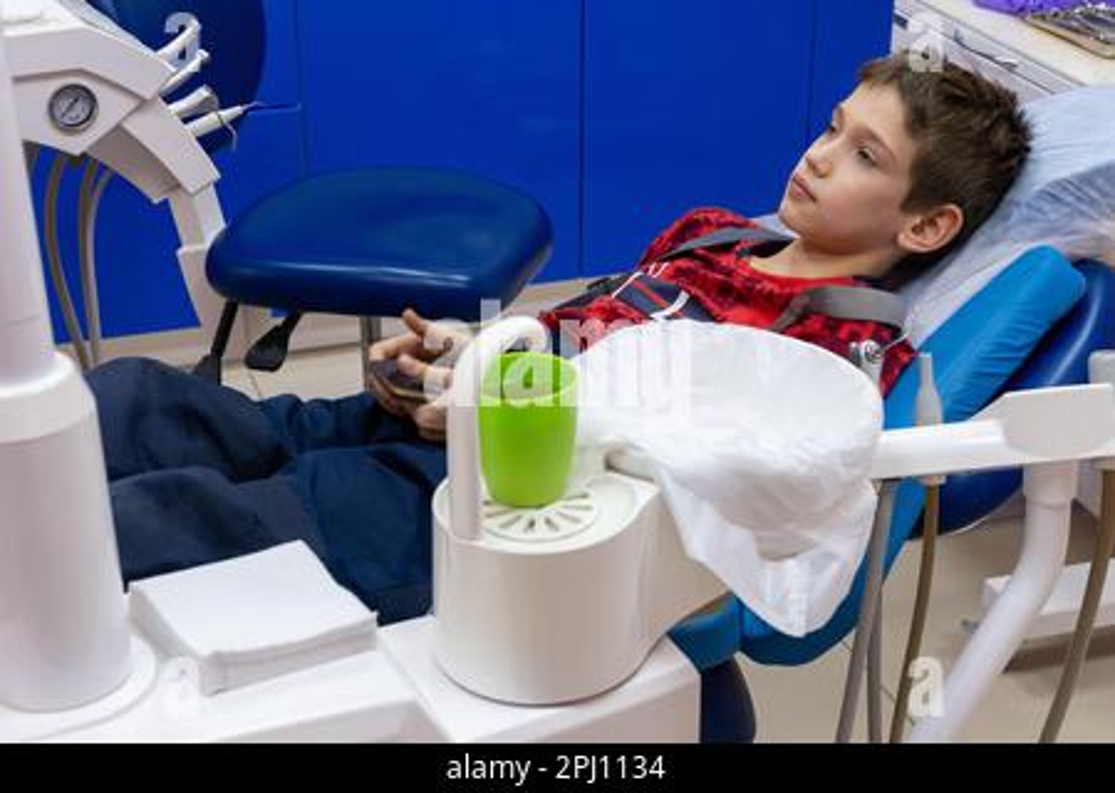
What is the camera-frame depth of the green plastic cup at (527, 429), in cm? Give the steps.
Opposite edges: (527, 350), (527, 508)
Real size parallel to the image plane ≈ 9.3 cm
Size in the image = 508 − 350 = 158 px
Focal length ≈ 1410 px
Depth = focal length × real size ÷ size in the image = 1410 × 9.3 ÷ 158 = 83.0 cm
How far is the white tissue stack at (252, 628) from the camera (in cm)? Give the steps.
Opposite edges: (150, 644), (351, 593)
Real size parallel to the image plane ≈ 12.2 cm
Size in the image = √((351 − 150)² + (644 − 593)²) = 207 px
Depth = focal length × real size ÷ size in the image = 1410 × 12.2 ÷ 207 = 83.1 cm
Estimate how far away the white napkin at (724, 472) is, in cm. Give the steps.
Opposite edges: (776, 333), (776, 630)
Real size parallel to the image plane ≈ 18.8 cm
Size in the image = 630 − 333 = 297 px
Depth = focal length × real size ÷ size in the image = 1410 × 18.8 ÷ 297 = 89.3 cm
